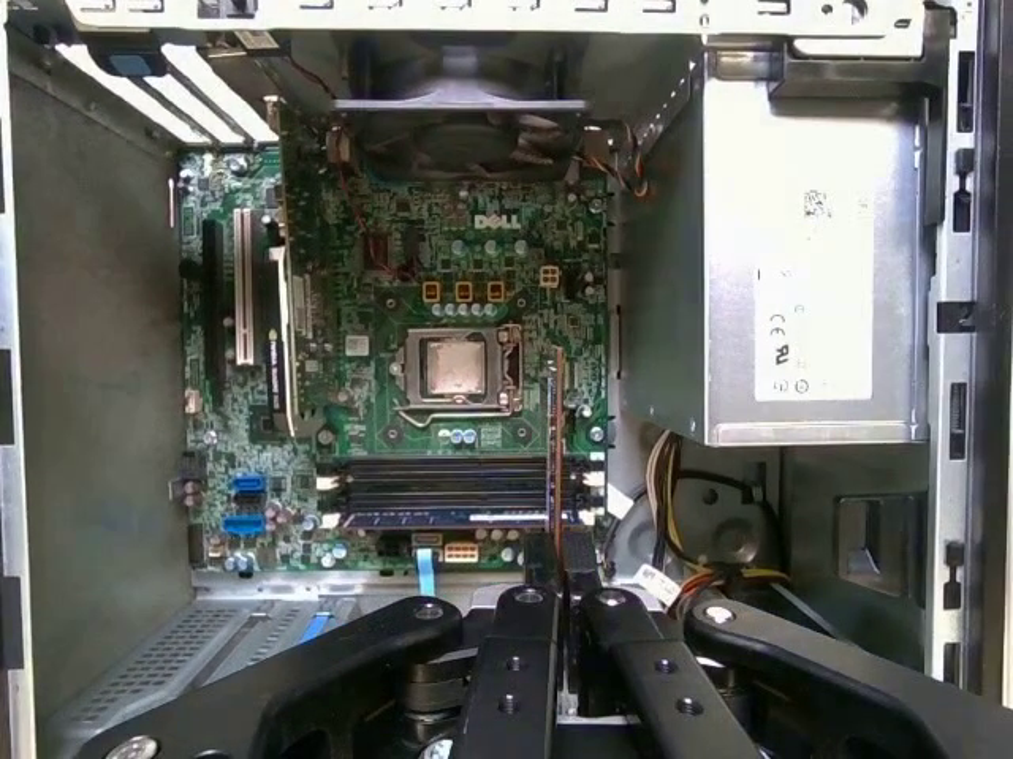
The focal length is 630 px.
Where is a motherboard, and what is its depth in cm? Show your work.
Pixel: (396, 340)
Edges: (182, 343), (607, 343)
Apparent span = 607 - 182 = 425 px
Actual span ~ 24.5 cm
Distance from the camera = focal length * actual span / apparent span = 630 * 24.5 / 425 = 36.3 cm
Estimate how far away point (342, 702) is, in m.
0.09
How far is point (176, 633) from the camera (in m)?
0.33
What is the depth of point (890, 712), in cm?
8.1
